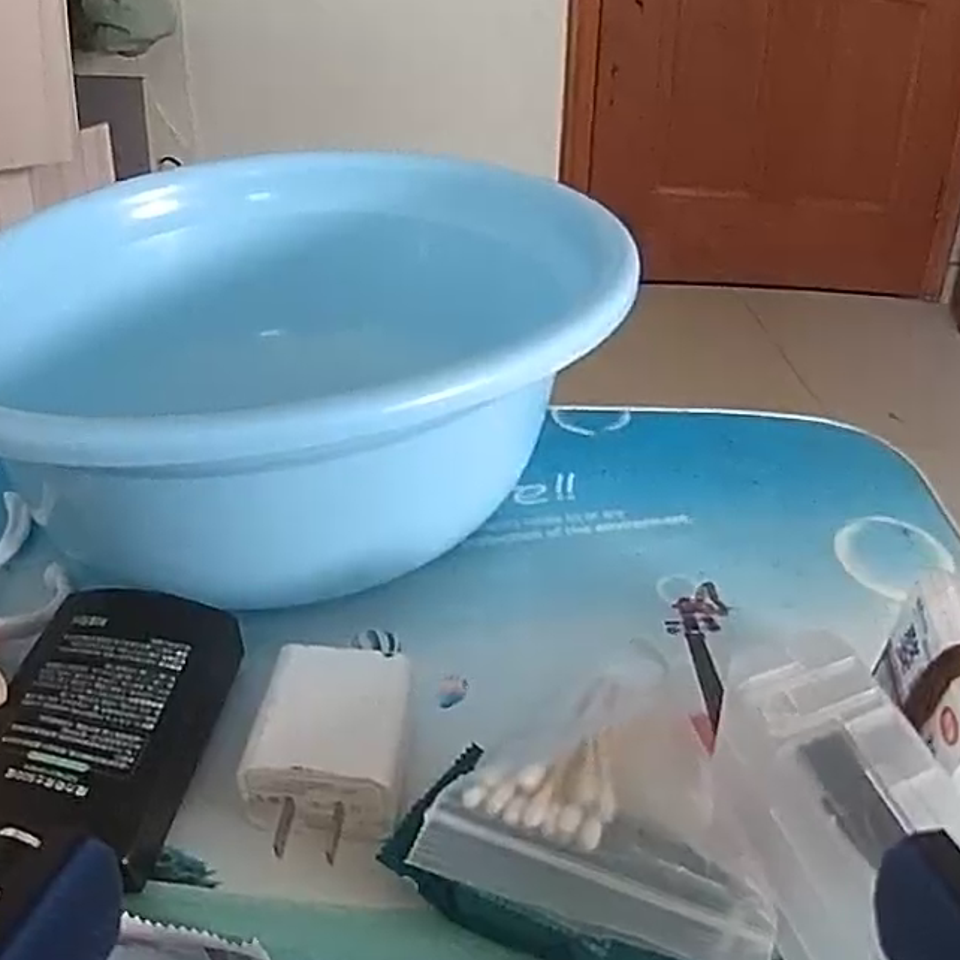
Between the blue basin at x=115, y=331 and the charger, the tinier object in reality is the charger.
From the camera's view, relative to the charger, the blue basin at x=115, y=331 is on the left.
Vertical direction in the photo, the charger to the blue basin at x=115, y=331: up.
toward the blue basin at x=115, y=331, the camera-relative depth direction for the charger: farther
